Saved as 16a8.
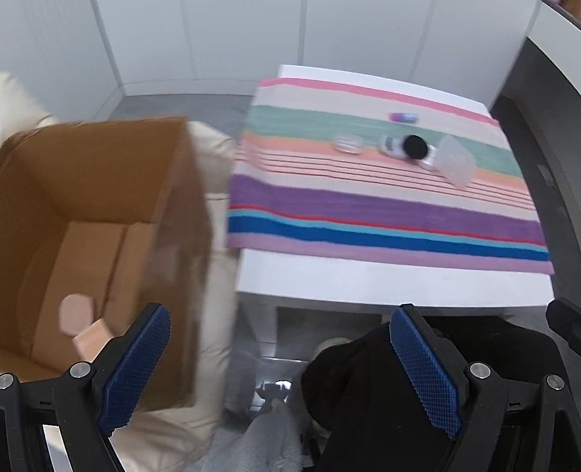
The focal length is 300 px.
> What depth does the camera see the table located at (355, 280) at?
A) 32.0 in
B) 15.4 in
B) 15.4 in
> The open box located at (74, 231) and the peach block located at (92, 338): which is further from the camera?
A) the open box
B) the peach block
A) the open box
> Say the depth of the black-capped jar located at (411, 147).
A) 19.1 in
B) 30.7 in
A) 19.1 in
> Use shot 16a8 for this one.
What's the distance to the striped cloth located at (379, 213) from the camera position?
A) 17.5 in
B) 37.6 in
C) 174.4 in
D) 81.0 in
A) 17.5 in
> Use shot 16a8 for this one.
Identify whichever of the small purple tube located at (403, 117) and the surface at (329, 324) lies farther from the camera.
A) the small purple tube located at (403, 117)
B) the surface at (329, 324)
B) the surface at (329, 324)
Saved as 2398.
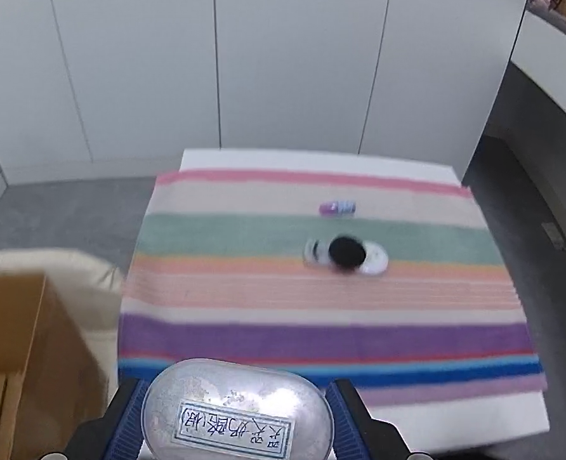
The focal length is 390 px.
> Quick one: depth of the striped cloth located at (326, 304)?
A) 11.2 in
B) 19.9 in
B) 19.9 in
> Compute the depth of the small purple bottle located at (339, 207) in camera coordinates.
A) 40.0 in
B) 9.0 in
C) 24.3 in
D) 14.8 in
C) 24.3 in
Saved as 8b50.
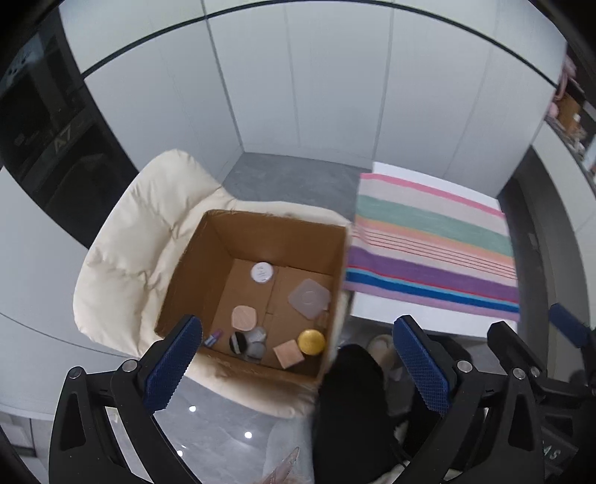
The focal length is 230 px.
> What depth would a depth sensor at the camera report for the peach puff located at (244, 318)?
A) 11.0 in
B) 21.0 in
B) 21.0 in
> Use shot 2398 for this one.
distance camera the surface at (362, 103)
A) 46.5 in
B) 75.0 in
A) 46.5 in
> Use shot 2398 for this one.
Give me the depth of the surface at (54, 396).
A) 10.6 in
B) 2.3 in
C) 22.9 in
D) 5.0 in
A) 10.6 in
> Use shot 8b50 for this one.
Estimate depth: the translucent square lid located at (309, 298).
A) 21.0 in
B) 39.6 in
A) 21.0 in
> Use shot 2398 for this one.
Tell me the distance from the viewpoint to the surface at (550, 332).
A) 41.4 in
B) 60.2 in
A) 41.4 in
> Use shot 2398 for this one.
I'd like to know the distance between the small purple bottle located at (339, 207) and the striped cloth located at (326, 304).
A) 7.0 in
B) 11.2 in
A) 7.0 in
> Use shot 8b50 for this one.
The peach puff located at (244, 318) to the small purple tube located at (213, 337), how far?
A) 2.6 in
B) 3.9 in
B) 3.9 in
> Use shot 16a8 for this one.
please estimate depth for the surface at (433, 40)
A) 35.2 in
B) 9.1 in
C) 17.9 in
A) 35.2 in
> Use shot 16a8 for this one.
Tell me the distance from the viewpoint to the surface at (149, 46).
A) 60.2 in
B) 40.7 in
B) 40.7 in
